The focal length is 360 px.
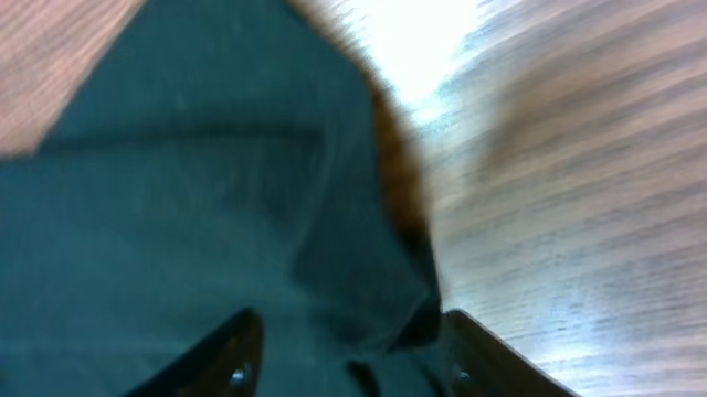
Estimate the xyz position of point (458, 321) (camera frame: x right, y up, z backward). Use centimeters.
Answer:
(2.5, -2.9, -8.3)

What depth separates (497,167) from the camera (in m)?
0.124

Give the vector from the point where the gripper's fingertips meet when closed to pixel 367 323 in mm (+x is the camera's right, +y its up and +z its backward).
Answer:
(7, -19, -58)

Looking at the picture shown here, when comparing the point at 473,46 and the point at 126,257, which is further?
the point at 126,257

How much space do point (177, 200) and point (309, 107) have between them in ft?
0.275

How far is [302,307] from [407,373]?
0.180ft

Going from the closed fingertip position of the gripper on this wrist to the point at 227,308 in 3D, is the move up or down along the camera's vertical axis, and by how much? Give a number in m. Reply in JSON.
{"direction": "down", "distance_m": 0.022}

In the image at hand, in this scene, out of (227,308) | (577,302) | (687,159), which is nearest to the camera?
(687,159)

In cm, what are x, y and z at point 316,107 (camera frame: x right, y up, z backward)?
(-1.3, 3.4, -13.6)

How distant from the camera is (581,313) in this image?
0.130 m

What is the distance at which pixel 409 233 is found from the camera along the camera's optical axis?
5.60 inches

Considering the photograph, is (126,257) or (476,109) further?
(126,257)

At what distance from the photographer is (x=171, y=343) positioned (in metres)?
0.205

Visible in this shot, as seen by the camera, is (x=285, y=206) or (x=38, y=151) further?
(x=38, y=151)

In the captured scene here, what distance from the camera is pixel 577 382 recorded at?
0.139 meters

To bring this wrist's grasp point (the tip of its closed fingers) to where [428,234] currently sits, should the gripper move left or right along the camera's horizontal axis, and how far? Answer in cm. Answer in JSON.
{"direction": "right", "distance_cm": 3.1}

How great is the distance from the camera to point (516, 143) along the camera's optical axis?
0.120 metres

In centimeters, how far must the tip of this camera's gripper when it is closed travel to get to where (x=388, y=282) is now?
5.5

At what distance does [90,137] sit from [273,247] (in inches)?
4.41

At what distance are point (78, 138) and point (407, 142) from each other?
0.168 metres

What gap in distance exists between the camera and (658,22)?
9.9 centimetres

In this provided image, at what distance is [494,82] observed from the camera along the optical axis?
0.117m

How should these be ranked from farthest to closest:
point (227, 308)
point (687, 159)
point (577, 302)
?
point (227, 308), point (577, 302), point (687, 159)

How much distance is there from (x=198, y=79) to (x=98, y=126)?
6.7cm

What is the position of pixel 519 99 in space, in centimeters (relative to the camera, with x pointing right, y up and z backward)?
(5.5, 3.2, -11.6)

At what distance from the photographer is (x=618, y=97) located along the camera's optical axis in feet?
0.352
